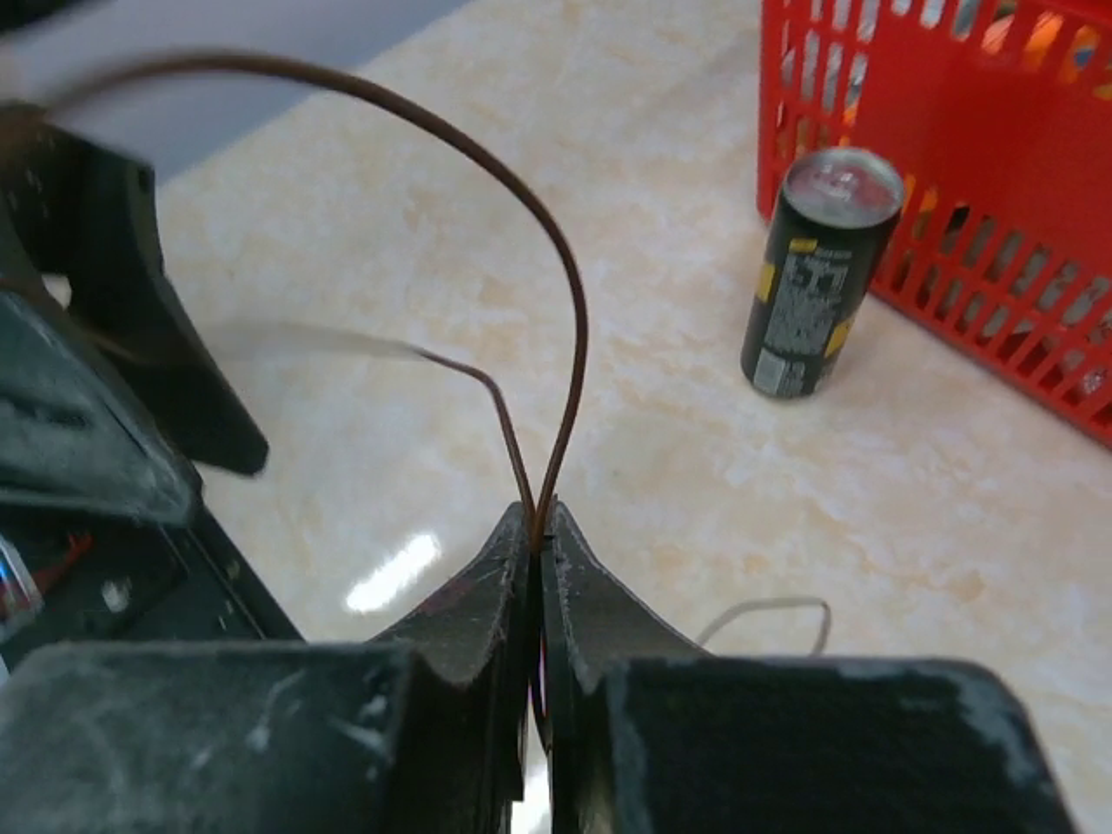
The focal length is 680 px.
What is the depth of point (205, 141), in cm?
64.7
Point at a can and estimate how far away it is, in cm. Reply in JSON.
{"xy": [840, 200], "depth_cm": 31.5}
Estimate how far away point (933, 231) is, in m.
0.385
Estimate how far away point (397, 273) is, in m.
0.520
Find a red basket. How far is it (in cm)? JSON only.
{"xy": [982, 96], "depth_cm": 31.2}
